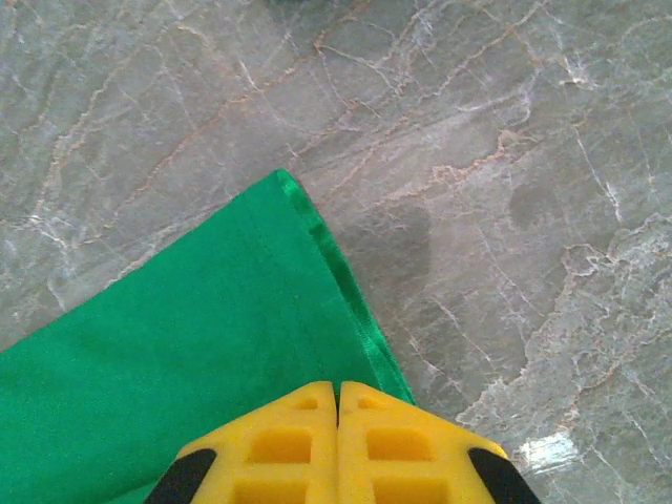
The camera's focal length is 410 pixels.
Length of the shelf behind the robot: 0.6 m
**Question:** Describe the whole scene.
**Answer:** A green piece of fabric lies on a grey, marble-like surface with pale and brownish veins. Its hemmed corner points toward the top of the view. The yellow fingers of a gripper, with black parts at the sides, are at the bottom edge.

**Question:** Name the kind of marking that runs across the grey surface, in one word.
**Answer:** Veins

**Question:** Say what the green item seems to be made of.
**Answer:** Woven fabric

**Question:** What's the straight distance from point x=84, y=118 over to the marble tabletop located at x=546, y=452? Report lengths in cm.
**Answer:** Roughly 19.4 centimeters.

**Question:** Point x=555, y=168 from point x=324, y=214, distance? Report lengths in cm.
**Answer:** Roughly 7.5 centimeters.

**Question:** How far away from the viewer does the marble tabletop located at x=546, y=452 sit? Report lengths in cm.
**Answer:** Roughly 13.1 centimeters.

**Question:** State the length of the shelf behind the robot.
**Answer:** 0.6 m

